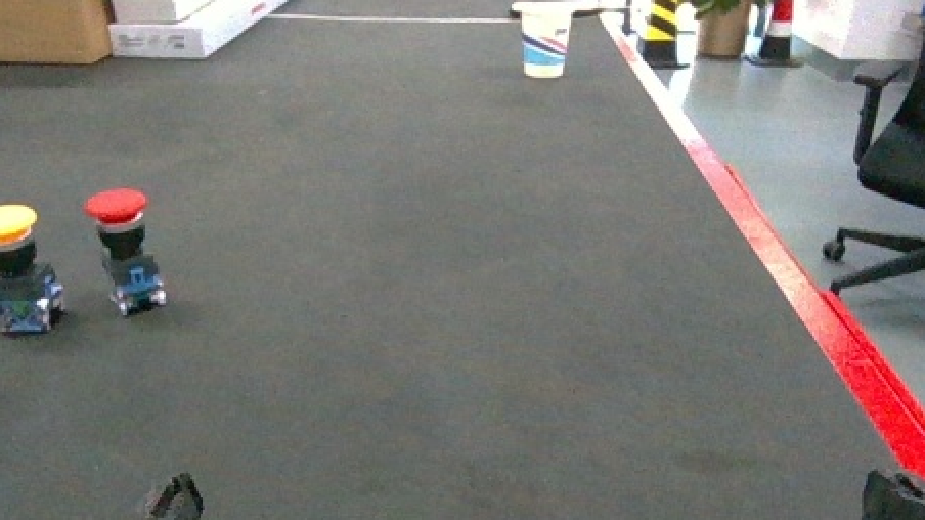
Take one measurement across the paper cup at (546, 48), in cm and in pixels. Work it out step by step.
True size ≈ 9.1 cm
Opposite edges: (546, 5), (546, 76)
Size in the image = 76 − 5 = 71 px
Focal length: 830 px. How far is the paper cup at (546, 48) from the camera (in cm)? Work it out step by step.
Distance from the camera = focal length × true size / size in the image = 830 × 9.1 / 71 = 106.4 cm
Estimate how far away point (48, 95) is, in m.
1.008
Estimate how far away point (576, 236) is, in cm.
69.0
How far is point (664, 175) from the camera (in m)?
0.817
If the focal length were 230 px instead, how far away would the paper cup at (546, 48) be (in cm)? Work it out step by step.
Distance from the camera = focal length × true size / size in the image = 230 × 9.1 / 71 = 29.5 cm
